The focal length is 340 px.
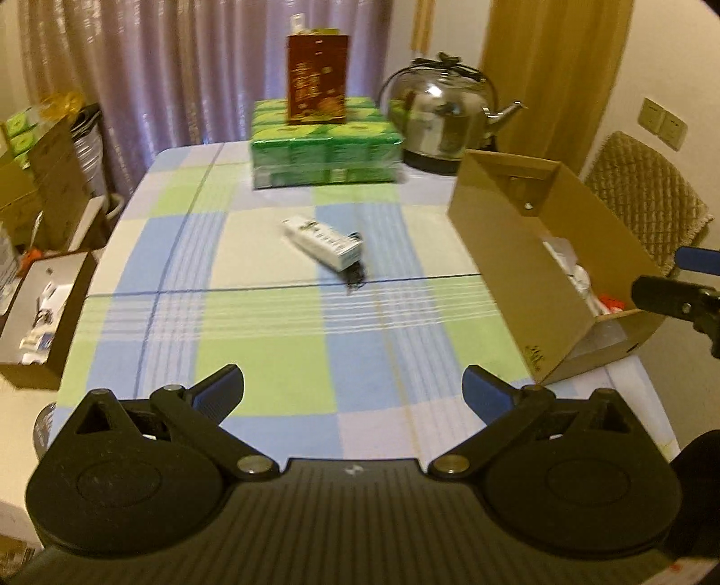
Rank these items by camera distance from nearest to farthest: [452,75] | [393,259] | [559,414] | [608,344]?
[559,414] < [608,344] < [393,259] < [452,75]

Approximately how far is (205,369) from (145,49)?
1.466 metres

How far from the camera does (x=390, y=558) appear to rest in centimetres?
3.8

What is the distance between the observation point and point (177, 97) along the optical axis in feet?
3.832

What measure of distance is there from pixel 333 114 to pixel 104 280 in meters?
0.471

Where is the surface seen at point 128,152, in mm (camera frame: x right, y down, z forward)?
(-1121, -668, 1293)

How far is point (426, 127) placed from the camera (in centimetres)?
61.5

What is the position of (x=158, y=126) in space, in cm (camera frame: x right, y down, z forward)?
(-90.9, -74.6, 123.8)

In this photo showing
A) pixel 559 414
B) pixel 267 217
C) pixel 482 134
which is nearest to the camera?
pixel 559 414

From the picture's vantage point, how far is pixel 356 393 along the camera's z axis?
1.099 ft

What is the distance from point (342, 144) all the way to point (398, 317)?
315mm

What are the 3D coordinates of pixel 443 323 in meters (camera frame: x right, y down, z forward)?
(0.111, 0.044, 0.407)

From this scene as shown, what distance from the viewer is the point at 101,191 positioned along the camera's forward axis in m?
1.229

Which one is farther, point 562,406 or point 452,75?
point 452,75

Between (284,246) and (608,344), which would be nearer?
(608,344)

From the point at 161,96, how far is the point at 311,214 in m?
1.240

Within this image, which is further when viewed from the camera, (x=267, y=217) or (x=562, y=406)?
(x=267, y=217)

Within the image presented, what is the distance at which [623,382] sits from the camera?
0.349 metres

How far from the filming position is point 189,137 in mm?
1333

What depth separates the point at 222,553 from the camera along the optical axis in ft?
0.119

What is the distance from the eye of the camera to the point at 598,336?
27.6 cm

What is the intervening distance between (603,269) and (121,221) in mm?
824

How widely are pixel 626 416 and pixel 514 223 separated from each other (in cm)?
34.7
